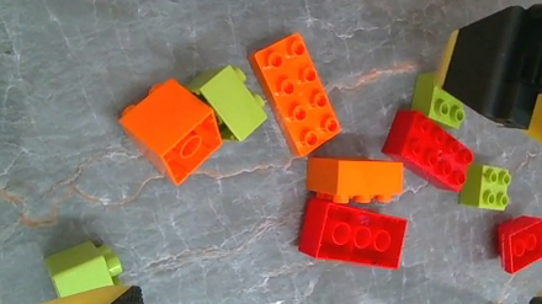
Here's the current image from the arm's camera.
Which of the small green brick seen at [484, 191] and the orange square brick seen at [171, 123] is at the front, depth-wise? the orange square brick
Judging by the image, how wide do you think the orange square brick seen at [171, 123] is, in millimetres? 39 mm
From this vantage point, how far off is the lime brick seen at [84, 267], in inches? 7 in
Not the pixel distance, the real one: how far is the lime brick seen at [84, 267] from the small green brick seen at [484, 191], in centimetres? 27 cm
